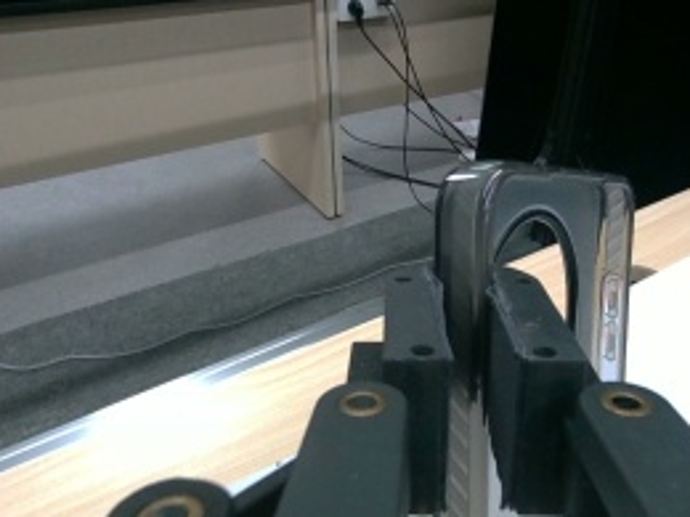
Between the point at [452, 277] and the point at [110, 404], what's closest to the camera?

the point at [452, 277]

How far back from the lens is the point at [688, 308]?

0.42 m

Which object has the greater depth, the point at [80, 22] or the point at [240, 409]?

the point at [80, 22]

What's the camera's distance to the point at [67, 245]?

1.79 m

